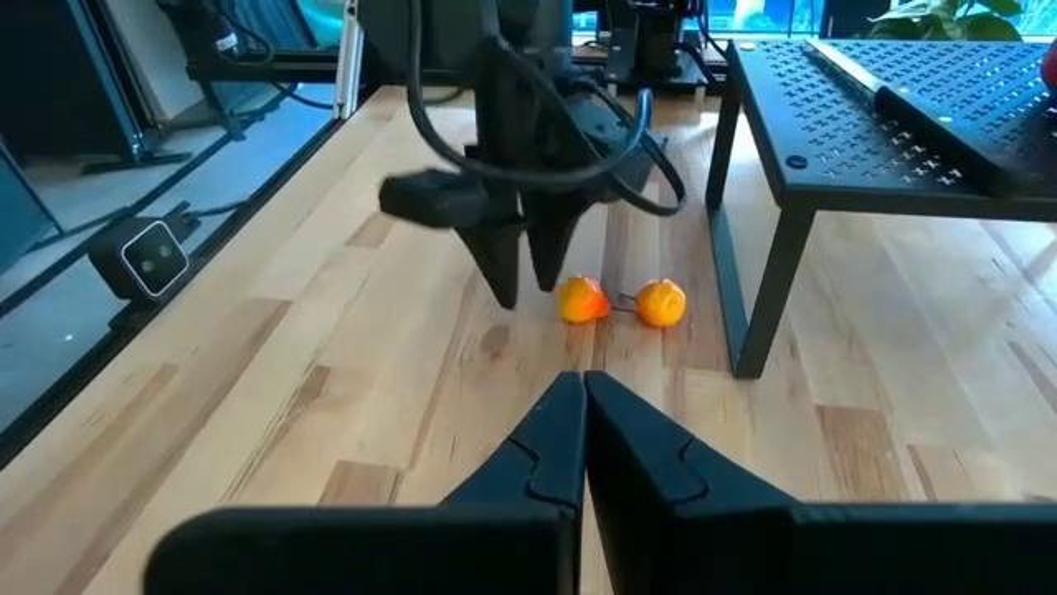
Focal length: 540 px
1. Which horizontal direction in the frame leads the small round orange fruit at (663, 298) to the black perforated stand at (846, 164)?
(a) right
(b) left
a
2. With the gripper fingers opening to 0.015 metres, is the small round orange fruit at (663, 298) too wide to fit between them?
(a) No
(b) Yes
b
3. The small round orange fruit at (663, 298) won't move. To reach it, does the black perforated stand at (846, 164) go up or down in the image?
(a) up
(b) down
b
